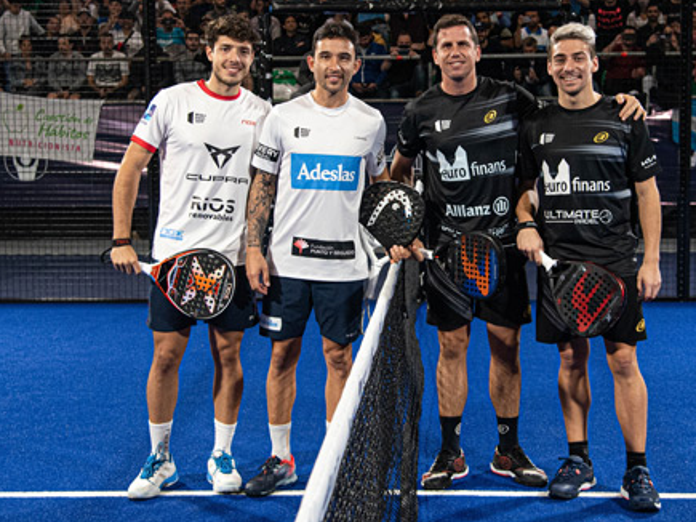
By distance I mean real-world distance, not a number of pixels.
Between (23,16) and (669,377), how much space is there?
947 cm

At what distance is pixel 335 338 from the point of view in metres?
4.47

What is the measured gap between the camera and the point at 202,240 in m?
4.40

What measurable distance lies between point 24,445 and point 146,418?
693 millimetres

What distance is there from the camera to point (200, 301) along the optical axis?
168 inches

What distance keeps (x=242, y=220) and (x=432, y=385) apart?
2.37 meters

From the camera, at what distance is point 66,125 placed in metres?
9.78

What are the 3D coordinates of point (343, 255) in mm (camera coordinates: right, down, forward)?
(-21, -25, 4421)

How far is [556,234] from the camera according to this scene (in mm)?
4291

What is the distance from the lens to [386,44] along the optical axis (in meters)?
11.6

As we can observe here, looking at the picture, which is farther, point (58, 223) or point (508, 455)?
point (58, 223)

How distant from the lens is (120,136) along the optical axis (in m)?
10.0

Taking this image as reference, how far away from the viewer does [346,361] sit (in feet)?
14.9

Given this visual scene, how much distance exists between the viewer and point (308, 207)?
4.38 metres

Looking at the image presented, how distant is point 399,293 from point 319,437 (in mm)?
895

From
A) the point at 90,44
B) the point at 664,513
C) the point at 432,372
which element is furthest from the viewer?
the point at 90,44

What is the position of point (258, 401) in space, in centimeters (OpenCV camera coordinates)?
(-53, 83, 590)

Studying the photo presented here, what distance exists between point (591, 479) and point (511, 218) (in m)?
1.22

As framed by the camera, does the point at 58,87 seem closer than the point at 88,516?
No

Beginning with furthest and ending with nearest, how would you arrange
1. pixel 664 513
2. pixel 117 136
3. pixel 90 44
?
1. pixel 90 44
2. pixel 117 136
3. pixel 664 513

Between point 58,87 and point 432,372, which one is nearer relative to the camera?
point 432,372

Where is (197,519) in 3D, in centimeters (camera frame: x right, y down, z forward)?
(-62, 107, 411)

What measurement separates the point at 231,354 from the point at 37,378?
2.51 meters
